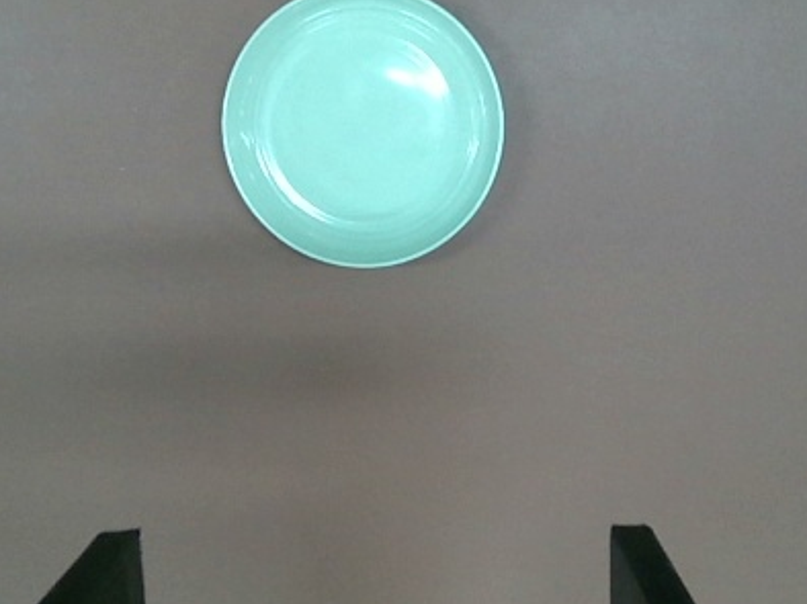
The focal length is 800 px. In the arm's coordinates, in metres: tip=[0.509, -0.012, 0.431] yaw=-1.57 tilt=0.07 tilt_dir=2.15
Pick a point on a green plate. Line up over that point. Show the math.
Green plate: pixel (363, 125)
Going straight down, the gripper lands at: (440, 245)
Offset right in the image ≈ -0.055 m
Offset up in the image ≈ 0.088 m
Image right, in the arm's axes = (cos(yaw), sin(yaw)) = (cos(-1.57), sin(-1.57)) = (0.001, -1.000)
Image up, in the arm's axes = (-sin(yaw), cos(yaw)) = (1.000, 0.001)
Move = offset right × image right + offset up × image up = -0.055 × (0.001, -1.000) + 0.088 × (1.000, 0.001) = (0.088, 0.055) m
Goal = tip + move = (0.509, -0.012) + (0.088, 0.055) = (0.597, 0.043) m
Distance to move = √(0.088² + 0.055²) = 0.104 m
Lined up already (within 0.02 m)? 0.104 ≥ 0.02, so no
